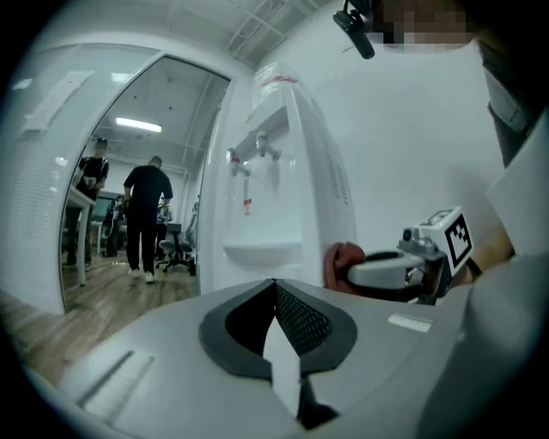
What's the length of the vector from the spot at pixel (371, 141) to the spot at pixel (338, 245), in centimetres?
=> 41.6
does the spot at pixel (316, 194) sit closer to the lens than the spot at pixel (327, 279) does
Write 1 for yes and 0 for no.
=> 0
The spot at pixel (338, 245) — depth, in centimetres?
=> 16.4
depth from camera for the spot at pixel (214, 177)
(Unit: centimetres)
=> 78.2
Work out how far the spot at pixel (371, 141) is from the camera's viewpoint. (Unit: centimetres)
=> 34.0
For this image, is the spot at pixel (180, 188) less than 200 cm away from the camera? Write 1 for yes and 0 for no.
=> 0
Tell me how far into the scene the spot at pixel (376, 127) sits, measured from the camera. (Unit: centimetres)
=> 32.2
So how far is the spot at pixel (316, 194) from the spot at pixel (214, 177), in centimetres?
=> 78.5
